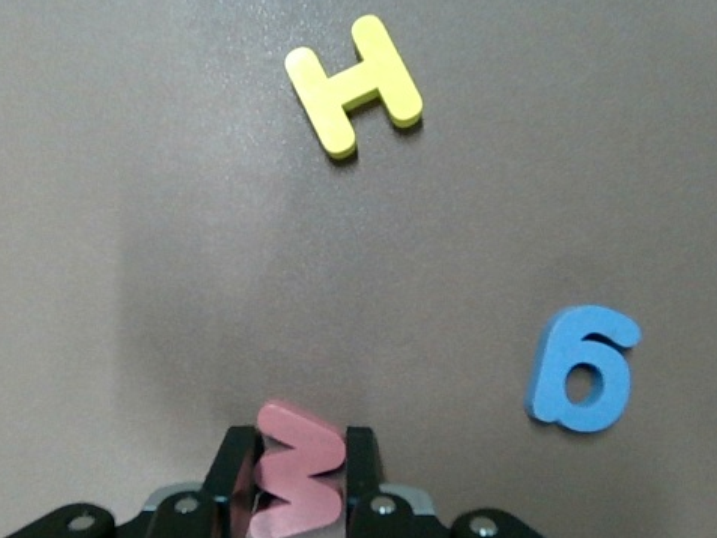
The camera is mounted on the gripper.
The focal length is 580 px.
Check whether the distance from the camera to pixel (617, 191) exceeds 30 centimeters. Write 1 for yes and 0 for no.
0
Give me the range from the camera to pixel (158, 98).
Approximately 16.7 centimeters.
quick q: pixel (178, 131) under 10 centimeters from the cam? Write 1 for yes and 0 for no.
0
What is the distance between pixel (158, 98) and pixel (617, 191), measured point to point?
Approximately 13.3 centimeters.
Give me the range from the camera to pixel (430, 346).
Approximately 16.2 centimeters.
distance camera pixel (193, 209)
Approximately 16.5 centimeters.
